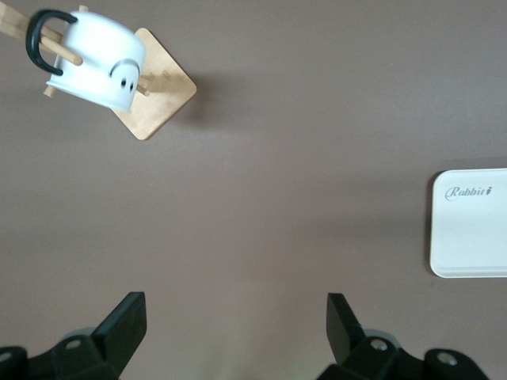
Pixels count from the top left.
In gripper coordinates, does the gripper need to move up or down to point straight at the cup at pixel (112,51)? up
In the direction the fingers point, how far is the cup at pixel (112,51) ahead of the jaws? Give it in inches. 7.3 in
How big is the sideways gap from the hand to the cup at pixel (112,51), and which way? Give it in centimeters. 14.7 cm to the left
